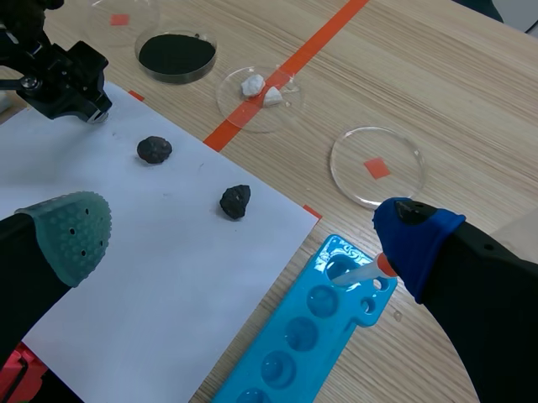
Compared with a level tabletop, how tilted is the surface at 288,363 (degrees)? 14
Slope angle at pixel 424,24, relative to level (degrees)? 0
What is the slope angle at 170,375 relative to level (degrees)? 0
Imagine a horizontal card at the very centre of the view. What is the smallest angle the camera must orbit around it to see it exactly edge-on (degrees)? 65
